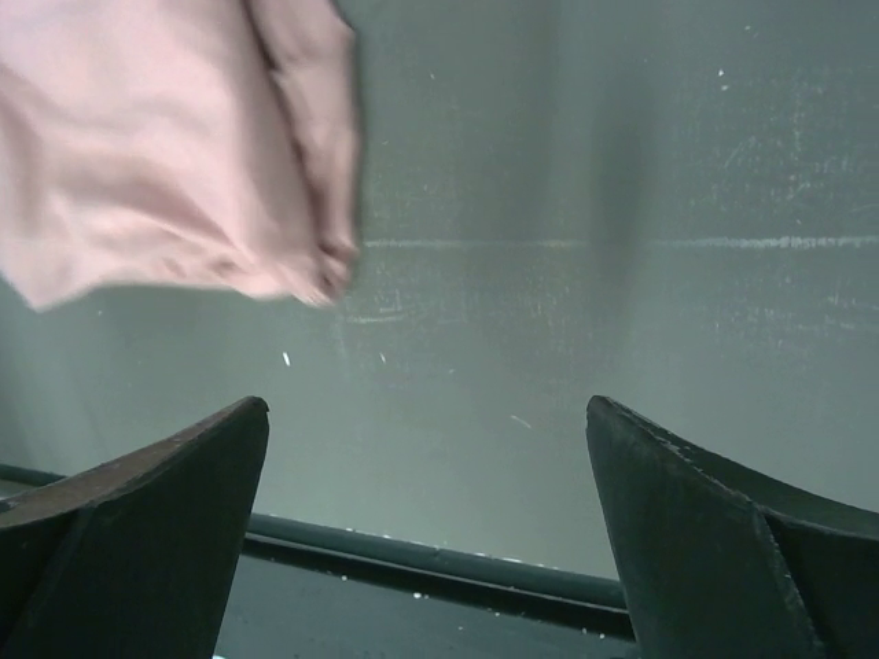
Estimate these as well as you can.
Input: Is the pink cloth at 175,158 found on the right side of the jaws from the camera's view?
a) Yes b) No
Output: b)
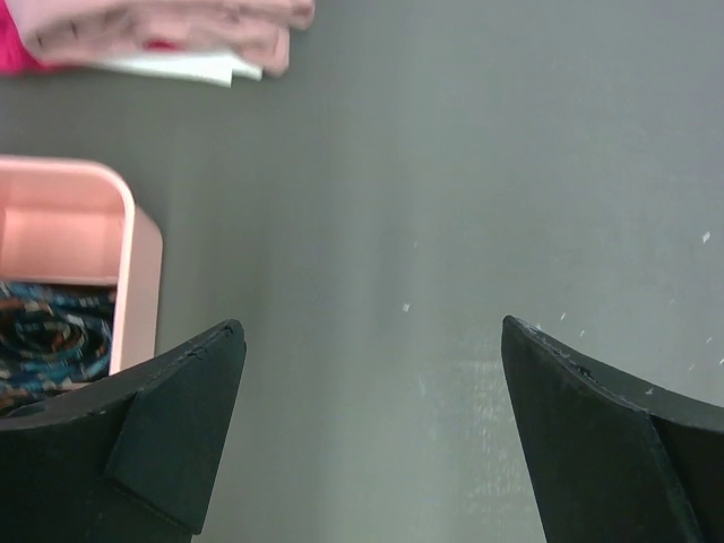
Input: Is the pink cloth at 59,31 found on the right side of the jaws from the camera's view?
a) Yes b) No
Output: b)
